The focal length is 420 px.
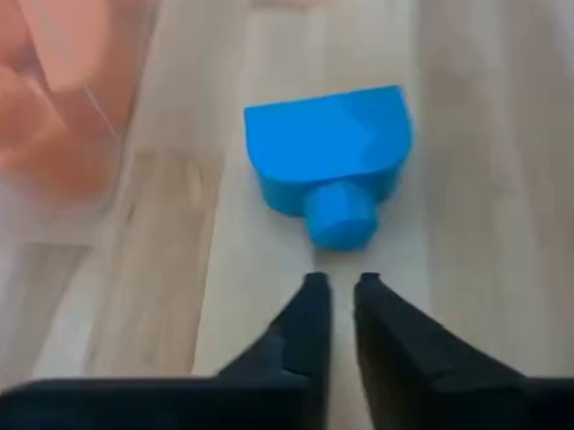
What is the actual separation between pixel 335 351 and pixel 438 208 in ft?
0.244

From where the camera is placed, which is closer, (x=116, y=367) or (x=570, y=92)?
(x=116, y=367)

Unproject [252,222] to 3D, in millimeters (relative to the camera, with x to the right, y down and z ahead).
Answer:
(-15, 3, 182)

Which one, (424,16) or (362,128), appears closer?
(362,128)

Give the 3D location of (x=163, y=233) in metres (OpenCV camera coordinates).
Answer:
(-0.053, 0.008, 0.184)

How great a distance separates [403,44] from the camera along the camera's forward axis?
214 millimetres

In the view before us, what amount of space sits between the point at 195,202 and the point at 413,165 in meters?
0.098

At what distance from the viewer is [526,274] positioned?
0.531ft

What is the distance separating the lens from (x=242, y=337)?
16.3 centimetres

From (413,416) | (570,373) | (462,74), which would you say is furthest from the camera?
(462,74)

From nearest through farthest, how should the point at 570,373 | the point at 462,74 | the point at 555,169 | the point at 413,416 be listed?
the point at 413,416 → the point at 570,373 → the point at 555,169 → the point at 462,74

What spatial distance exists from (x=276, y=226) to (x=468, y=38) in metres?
0.142

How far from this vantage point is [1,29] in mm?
191

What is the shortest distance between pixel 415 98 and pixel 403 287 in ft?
0.306

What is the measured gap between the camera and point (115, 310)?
172 mm

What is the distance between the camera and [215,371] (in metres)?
0.161

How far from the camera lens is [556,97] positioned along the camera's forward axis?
0.193 metres

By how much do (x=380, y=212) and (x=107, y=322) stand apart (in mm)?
121

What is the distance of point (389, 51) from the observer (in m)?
0.213

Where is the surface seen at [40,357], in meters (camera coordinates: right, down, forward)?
(-0.097, 0.056, 0.167)

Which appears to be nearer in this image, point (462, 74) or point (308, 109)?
point (308, 109)

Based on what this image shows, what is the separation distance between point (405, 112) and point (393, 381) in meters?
0.117

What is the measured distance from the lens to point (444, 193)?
0.179m
